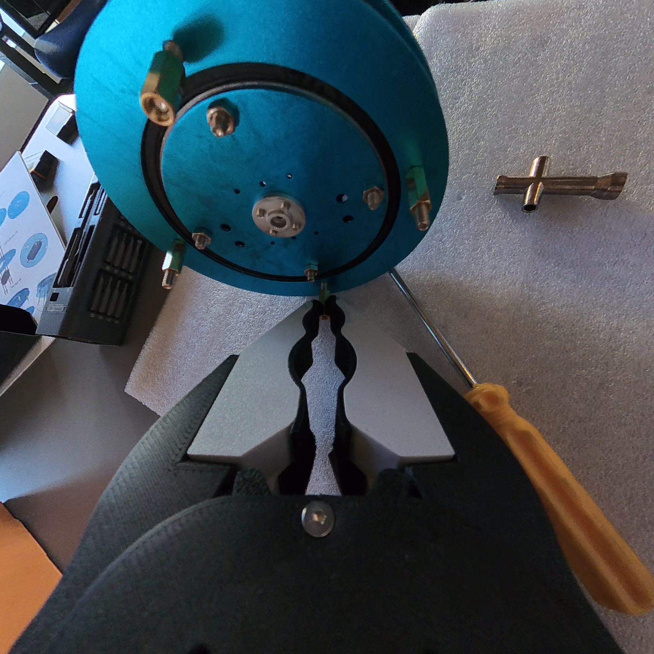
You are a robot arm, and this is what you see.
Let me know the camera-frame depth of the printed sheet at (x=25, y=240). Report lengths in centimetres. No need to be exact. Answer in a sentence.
In camera coordinates, the printed sheet at (x=25, y=240) has a depth of 30 cm.
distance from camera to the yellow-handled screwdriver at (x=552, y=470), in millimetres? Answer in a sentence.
The estimated depth of the yellow-handled screwdriver at (x=552, y=470) from the camera is 91 mm.
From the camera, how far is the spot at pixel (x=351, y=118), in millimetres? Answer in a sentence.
The range from the camera to the spot at pixel (x=351, y=118) is 73 mm.
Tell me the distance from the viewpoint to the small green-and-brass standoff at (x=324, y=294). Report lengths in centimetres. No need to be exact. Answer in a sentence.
In camera coordinates, the small green-and-brass standoff at (x=324, y=294) has a depth of 13 cm.
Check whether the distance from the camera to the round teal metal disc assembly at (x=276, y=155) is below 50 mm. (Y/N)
N
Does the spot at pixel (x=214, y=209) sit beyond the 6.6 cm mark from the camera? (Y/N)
Y
